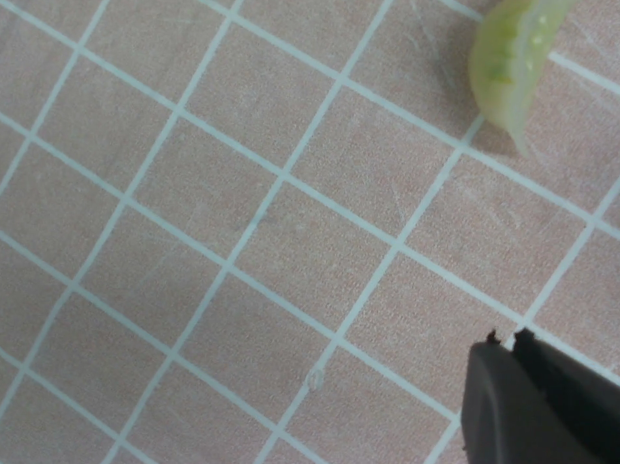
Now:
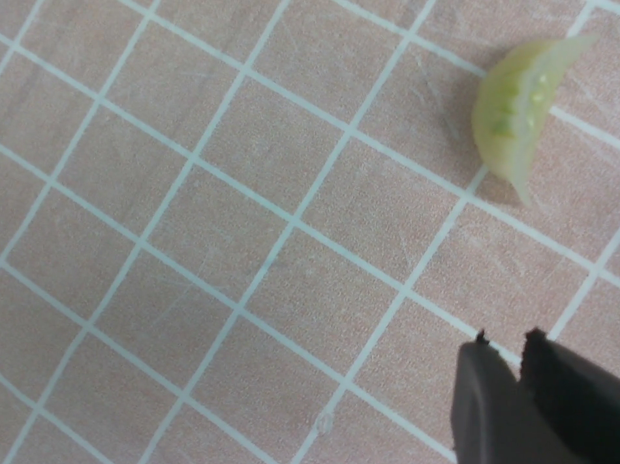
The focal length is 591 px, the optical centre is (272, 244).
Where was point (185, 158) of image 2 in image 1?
[169, 110]
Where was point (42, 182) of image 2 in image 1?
[22, 137]
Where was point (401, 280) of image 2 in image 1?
[394, 234]
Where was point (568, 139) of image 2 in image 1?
[567, 86]
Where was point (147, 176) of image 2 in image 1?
[131, 129]
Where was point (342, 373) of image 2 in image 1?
[333, 329]
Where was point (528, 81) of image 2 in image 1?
[527, 23]
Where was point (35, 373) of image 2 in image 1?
[20, 333]
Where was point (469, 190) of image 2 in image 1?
[464, 140]
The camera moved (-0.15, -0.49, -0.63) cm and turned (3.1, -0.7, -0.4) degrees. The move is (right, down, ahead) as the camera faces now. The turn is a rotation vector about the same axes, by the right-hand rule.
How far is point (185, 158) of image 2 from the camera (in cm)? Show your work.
Same point in image 1: (169, 110)
Lens distortion: small
Corrected for the turn = (169, 110) rotated by (-3.1, 0.7, 0.4) degrees = (178, 143)
Shift in y = 143 − 158 = -15 px
Pixels from centre = 143 − 244 = -101 px
Depth = (focal length × move down − pixels from centre × move ahead) ÷ shift = (591 × (-0.49) − (-101) × (-0.63)) ÷ (-15) = (-289.59 − 63.63) ÷ (-15) = -353.22 ÷ (-15) = 23.5 cm
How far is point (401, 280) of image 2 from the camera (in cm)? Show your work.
Same point in image 1: (394, 234)
Lens distortion: small
Corrected for the turn = (394, 234) rotated by (-3.1, 0.7, 0.4) degrees = (402, 267)
Shift in y = 267 − 280 = -13 px
Pixels from centre = 267 − 244 = 23 px
Depth = (focal length × move down − pixels from centre × move ahead) ÷ shift = (591 × (-0.49) − 23 × (-0.63)) ÷ (-13) = (-289.59 − (-14.49)) ÷ (-13) = -275.1 ÷ (-13) = 21.2 cm
